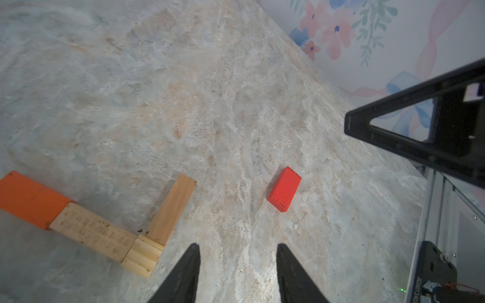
Question: how much further does the gripper need to advance to be level with the orange block at (38,211)
Options: 0.118 m | 0.058 m
Answer: 0.058 m

Question: How far are the fingers' ends from the red block at (283,192)?
Options: 1.252 m | 0.171 m | 0.332 m | 0.645 m
Answer: 0.171 m

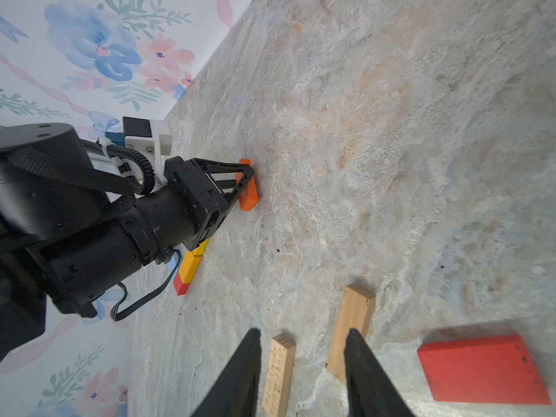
Question: how much further does the gripper need to advance to be level with the orange block at (191,261)
Options: 0.513 m | 0.256 m | 1.031 m | 0.127 m
Answer: 0.256 m

Question: How far are the fingers' ends from the wider tan block at (358,304)?
Options: 0.075 m | 0.030 m | 0.047 m | 0.118 m
Answer: 0.118 m

